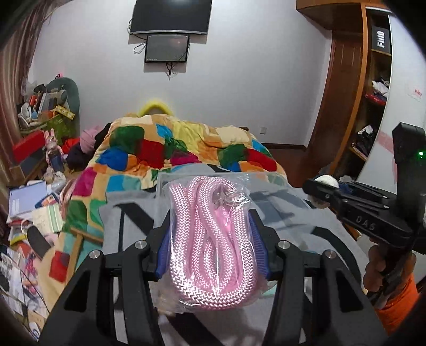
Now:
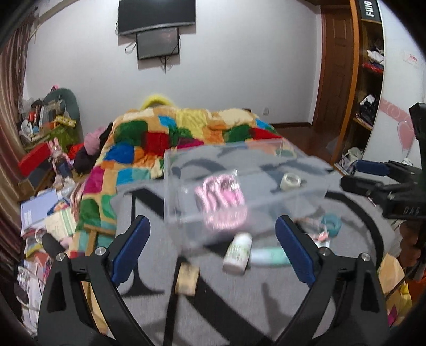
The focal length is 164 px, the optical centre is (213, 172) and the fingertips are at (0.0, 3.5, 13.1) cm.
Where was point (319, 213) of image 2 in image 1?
[303, 247]
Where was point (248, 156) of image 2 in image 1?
[240, 179]
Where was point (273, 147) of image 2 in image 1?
[265, 171]
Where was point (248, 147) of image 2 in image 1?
[241, 169]
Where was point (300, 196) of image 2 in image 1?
[286, 229]
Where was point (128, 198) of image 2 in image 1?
[118, 211]
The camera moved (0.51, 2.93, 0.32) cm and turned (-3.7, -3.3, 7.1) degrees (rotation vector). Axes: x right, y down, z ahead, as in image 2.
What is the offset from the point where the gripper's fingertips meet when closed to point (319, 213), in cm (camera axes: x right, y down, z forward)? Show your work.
In image 1: (303, 247)
Lens distortion: too large to triangulate
Depth ≈ 25.1 cm
Right of the camera ≈ 19.8 cm
Down from the camera ≈ 7.6 cm
Offset = (right, down, depth) − fingertips = (19.8, 7.6, 25.1) − (0.0, 3.5, 13.1) = (19.8, 4.1, 12.0) cm
Is that point where the fingertips would close? no
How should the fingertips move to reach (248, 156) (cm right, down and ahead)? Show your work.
In image 1: (240, 179)
Lens distortion: small
With the camera's turn undone = (240, 179) rotated by (3.7, 3.3, -7.1) degrees = (250, 164)
Disparity in y = 164 − 156 = 8 px, too small to triangulate
Depth ≈ 33.7 cm
Right of the camera ≈ 7.3 cm
Down from the camera ≈ -3.4 cm
Offset = (right, down, depth) − fingertips = (7.3, -3.4, 33.7) − (0.0, 3.5, 13.1) = (7.3, -6.9, 20.6) cm
Is that point where the fingertips would close? no
